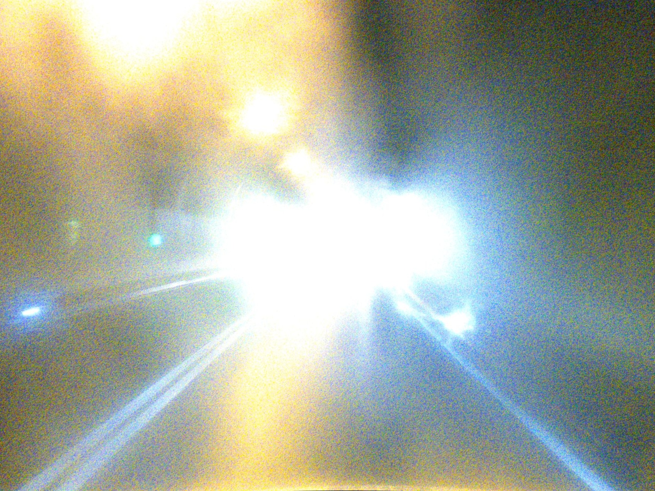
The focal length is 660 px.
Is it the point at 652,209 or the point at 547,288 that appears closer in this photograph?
the point at 652,209

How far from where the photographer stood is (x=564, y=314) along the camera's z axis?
9.75 meters

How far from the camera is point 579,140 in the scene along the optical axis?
9.41m

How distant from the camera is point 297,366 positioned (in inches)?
323

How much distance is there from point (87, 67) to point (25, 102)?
184 cm

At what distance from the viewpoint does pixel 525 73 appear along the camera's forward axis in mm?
10962

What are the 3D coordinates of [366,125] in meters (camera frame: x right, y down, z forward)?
(1.23, -3.64, 21.03)

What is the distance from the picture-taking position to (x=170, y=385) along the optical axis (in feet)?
23.2

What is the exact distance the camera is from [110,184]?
19.9 meters

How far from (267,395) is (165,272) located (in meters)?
19.1

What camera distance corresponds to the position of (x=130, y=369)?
7.95 meters

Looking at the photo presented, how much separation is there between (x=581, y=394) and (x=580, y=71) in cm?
472

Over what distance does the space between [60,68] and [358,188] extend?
118 ft

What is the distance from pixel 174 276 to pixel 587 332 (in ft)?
61.4

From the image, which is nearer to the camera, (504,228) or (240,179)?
(504,228)

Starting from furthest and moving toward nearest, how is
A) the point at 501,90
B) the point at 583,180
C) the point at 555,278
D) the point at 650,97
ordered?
the point at 501,90 → the point at 555,278 → the point at 583,180 → the point at 650,97

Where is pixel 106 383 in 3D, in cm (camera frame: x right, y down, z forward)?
(-229, 137, 694)

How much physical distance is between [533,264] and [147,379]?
7.43 m

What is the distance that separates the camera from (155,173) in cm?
2362

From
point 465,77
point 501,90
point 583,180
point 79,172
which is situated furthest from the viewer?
point 79,172

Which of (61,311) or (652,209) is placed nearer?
(652,209)

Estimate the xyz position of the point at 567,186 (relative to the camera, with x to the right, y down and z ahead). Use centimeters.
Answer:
(361, -84, 982)

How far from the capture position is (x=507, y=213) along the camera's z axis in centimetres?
1404
